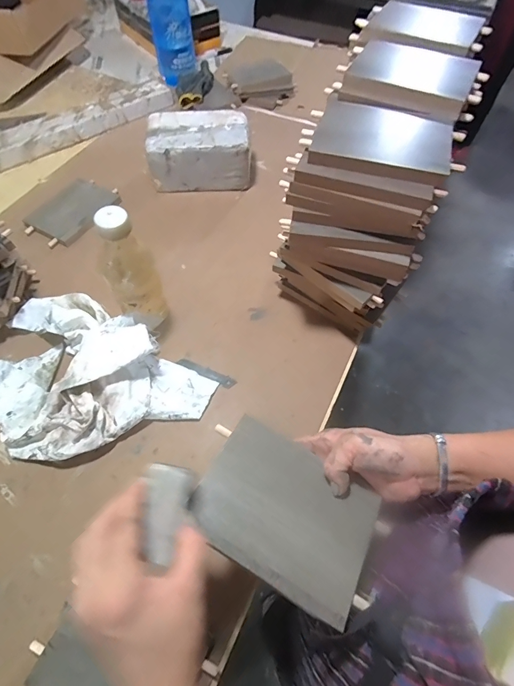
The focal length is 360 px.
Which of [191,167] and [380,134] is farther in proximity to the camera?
[191,167]

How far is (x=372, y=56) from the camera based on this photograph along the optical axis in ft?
1.590

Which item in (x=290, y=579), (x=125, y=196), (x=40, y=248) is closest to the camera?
(x=290, y=579)

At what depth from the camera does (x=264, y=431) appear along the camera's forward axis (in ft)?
1.162

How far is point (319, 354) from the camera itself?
0.567 meters

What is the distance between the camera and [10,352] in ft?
1.857

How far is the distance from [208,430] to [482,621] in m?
0.362

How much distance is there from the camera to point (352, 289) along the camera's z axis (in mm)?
494

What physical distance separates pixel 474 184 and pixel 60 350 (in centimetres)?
235.4

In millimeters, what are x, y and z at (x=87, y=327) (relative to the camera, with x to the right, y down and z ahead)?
(-258, -23, 541)

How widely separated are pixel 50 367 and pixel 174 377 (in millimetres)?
183

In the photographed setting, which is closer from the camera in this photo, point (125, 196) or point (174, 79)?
point (125, 196)

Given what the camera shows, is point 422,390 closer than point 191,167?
No

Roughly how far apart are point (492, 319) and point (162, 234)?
1.624 metres

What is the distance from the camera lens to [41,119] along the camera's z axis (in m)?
0.833

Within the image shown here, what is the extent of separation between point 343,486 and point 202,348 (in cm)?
32.7

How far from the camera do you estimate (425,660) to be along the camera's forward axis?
19.2 centimetres

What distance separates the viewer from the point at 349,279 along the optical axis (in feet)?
1.609

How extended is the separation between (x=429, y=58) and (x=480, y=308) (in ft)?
4.848

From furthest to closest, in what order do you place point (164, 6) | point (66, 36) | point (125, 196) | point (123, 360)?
point (66, 36)
point (164, 6)
point (125, 196)
point (123, 360)

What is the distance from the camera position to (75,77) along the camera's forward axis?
102.4 cm

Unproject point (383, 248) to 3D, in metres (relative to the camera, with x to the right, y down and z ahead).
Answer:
(0.156, -0.116, 0.439)

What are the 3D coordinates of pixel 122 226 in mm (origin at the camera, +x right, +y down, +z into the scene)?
(-160, -137, 422)
